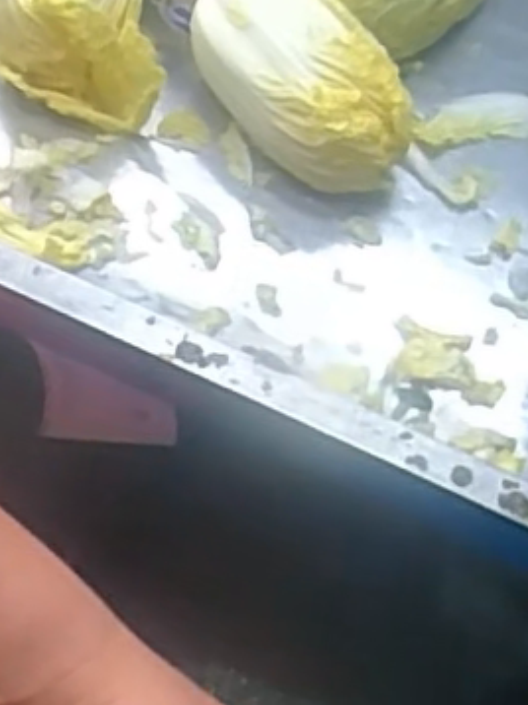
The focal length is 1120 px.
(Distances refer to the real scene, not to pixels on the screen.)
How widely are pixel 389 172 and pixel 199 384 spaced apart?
15.3 cm

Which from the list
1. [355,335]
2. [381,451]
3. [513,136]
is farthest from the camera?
[513,136]

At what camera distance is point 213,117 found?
0.59 meters

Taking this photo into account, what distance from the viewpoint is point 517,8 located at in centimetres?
65.3

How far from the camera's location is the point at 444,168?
0.59 meters

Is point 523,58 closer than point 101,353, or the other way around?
point 101,353

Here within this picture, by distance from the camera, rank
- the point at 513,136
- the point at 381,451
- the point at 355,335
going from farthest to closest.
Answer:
1. the point at 513,136
2. the point at 355,335
3. the point at 381,451

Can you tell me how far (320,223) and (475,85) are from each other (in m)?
0.14

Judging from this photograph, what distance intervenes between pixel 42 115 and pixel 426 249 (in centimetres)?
21.3

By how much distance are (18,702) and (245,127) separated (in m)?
0.33

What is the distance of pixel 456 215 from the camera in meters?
0.57

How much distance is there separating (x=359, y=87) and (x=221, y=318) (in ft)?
0.43

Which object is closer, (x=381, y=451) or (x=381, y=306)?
(x=381, y=451)

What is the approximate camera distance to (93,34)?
0.54 metres

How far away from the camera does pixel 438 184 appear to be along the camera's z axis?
1.909ft

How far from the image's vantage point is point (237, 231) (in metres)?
0.56

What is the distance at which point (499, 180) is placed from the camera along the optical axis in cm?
58.6

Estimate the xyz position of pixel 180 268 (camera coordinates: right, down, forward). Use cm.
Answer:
(-4.1, -4.1, 54.1)

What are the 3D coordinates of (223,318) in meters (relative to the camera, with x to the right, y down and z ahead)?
(-0.019, -0.016, 0.522)

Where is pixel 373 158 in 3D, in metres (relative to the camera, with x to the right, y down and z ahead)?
(0.054, -0.095, 0.542)

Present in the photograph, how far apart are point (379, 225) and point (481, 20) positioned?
0.16m

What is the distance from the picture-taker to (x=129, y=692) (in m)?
0.34
